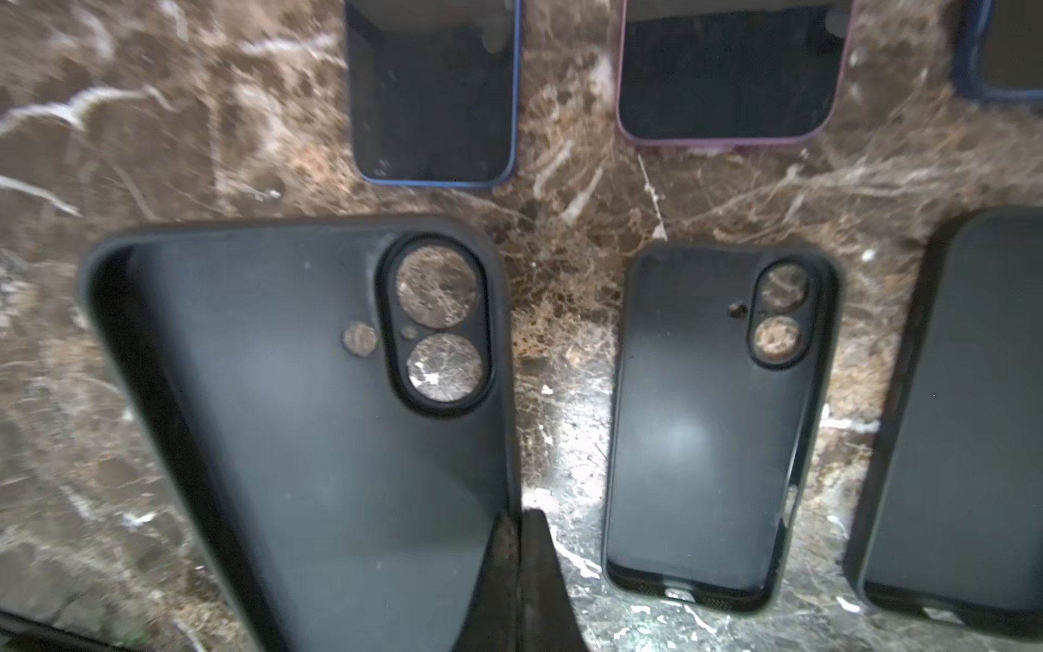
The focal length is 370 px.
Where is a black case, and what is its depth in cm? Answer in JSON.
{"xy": [943, 558], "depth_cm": 14.5}
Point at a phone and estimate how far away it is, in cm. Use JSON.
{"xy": [432, 52], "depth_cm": 14.3}
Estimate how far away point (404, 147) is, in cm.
15.1
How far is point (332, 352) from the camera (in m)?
0.086
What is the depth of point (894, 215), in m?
0.129
